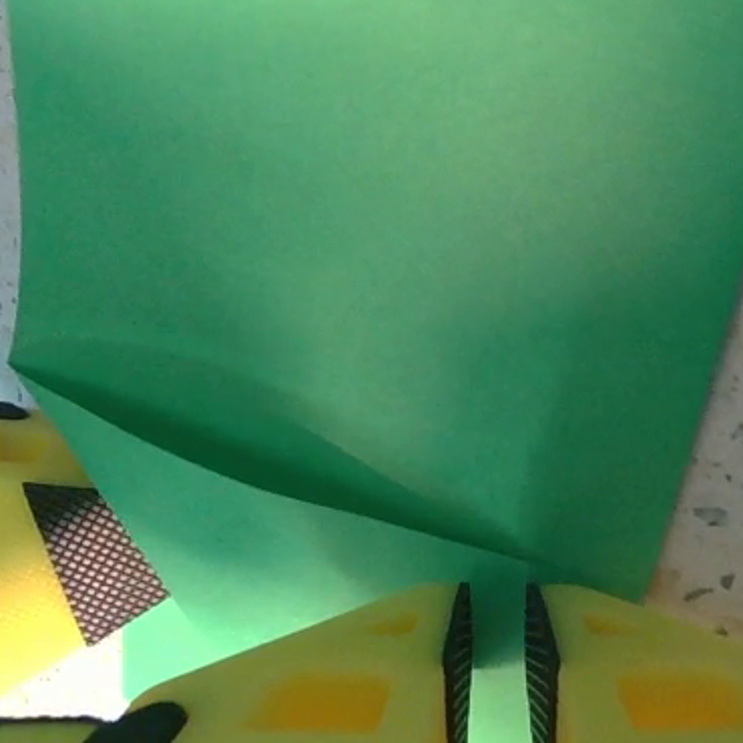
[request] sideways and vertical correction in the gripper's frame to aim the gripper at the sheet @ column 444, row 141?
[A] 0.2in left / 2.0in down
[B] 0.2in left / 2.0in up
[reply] B
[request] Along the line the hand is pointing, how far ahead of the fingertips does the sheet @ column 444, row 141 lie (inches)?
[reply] 0.8in
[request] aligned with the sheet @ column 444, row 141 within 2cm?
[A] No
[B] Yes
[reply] A
